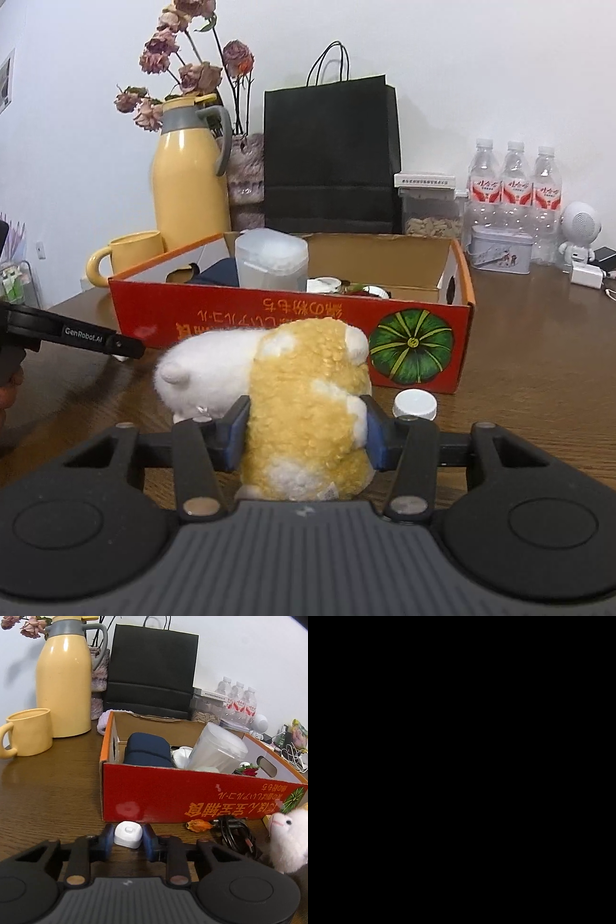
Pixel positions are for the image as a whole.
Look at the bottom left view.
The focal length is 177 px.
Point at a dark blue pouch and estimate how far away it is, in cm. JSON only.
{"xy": [146, 756], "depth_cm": 23.3}
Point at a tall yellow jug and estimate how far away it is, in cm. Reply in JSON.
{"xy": [65, 685], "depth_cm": 30.9}
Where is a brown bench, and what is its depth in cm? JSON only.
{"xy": [33, 801], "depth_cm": 19.9}
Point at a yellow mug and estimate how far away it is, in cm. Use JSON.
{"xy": [31, 733], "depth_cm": 27.4}
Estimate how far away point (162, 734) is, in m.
0.35
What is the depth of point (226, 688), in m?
0.49
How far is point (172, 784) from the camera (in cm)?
15.2
